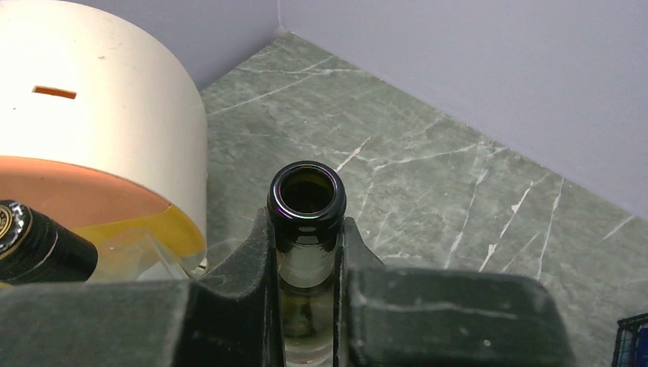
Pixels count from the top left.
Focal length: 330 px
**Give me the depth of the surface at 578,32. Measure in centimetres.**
35.1 centimetres

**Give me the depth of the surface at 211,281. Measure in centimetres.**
7.5 centimetres

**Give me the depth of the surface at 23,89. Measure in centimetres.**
20.9 centimetres

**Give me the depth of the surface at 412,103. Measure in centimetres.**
54.2 centimetres

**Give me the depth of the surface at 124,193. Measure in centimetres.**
22.0 centimetres

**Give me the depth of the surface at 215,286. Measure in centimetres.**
7.2 centimetres

